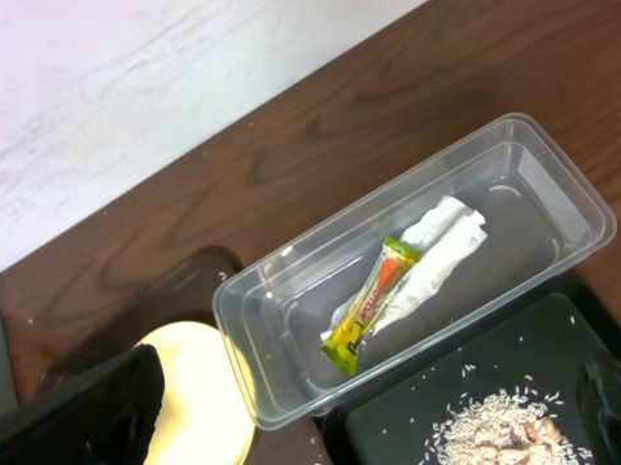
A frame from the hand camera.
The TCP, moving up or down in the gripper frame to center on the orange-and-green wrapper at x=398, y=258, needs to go 13 cm down.
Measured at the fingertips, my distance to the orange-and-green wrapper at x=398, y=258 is 33 cm.
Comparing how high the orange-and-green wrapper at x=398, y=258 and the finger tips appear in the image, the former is higher.
